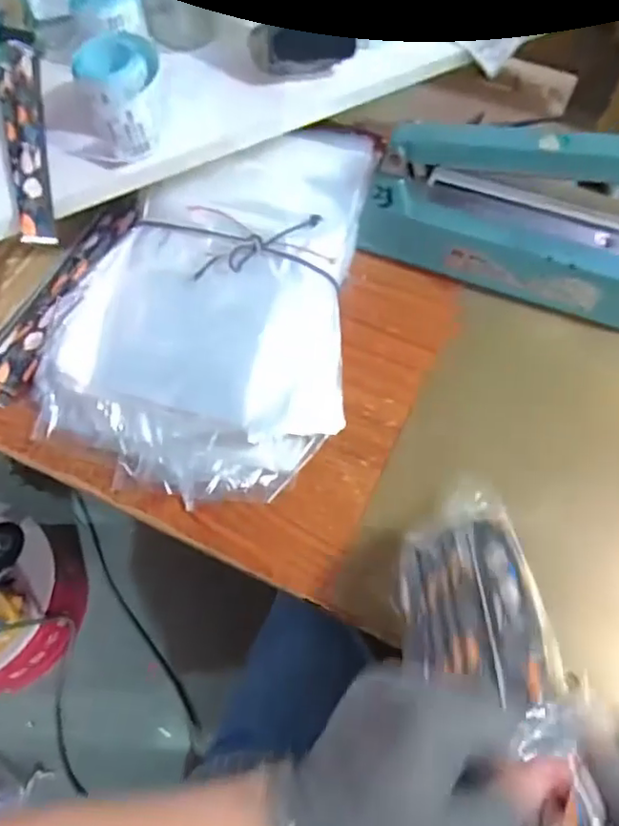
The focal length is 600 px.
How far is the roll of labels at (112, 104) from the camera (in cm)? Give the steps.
Endpoints: (118, 31), (118, 159)
Actual size ≈ 10.6 cm
Apparent size = 159 - 31 = 128 px
Distance = focal length × actual size / apparent size = 600 × 10.6 / 128 = 49.7 cm
